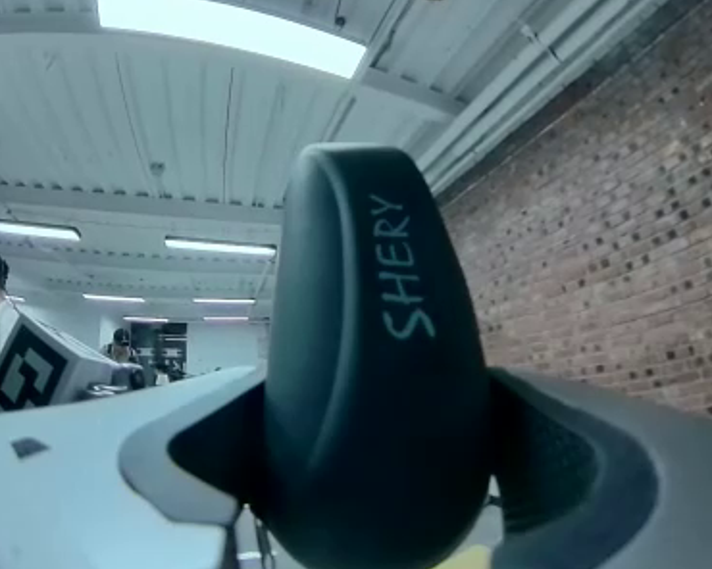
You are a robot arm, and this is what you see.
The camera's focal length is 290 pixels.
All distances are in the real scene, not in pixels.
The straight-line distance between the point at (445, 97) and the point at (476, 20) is 58.9 centimeters.
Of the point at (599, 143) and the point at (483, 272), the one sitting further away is the point at (483, 272).
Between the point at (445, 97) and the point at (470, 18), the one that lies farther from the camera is the point at (445, 97).
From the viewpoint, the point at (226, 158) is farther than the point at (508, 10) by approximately 116.1 centimeters.
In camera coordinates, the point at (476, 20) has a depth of 113.2 centimeters.
